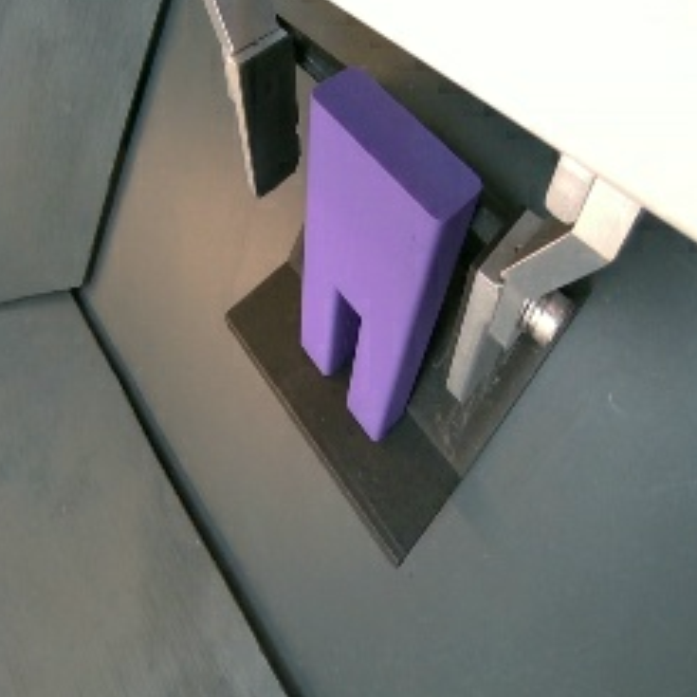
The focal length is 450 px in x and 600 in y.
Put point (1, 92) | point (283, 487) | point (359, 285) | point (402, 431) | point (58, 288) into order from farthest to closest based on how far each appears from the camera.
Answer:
point (58, 288) > point (1, 92) > point (283, 487) > point (402, 431) > point (359, 285)

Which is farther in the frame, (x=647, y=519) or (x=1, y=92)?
(x=1, y=92)

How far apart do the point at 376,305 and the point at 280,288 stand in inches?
3.52

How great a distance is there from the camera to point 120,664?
256mm

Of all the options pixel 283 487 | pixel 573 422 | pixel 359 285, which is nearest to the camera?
pixel 359 285

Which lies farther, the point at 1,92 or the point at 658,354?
the point at 1,92

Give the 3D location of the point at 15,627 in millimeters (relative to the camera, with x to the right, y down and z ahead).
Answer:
(-202, 127, 263)

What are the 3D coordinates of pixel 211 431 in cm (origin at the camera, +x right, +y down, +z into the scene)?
(-8.8, 4.0, 28.4)

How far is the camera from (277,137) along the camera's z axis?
0.151 meters

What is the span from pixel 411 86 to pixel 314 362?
104 millimetres

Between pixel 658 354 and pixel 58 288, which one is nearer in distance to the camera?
pixel 658 354

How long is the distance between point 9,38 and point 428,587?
1.132ft

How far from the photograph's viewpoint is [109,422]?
1.019ft

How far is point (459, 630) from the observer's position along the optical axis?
20.6cm

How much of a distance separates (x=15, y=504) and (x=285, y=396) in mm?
221

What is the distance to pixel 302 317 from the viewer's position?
198 millimetres

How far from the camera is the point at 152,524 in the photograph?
0.936 feet

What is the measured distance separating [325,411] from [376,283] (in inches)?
2.80

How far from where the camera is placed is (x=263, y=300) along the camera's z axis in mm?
222

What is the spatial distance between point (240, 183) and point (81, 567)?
0.207m

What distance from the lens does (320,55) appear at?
15.0 cm

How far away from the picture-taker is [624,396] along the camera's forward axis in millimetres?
166

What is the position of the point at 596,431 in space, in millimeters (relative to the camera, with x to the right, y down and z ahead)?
(95, 24, 171)
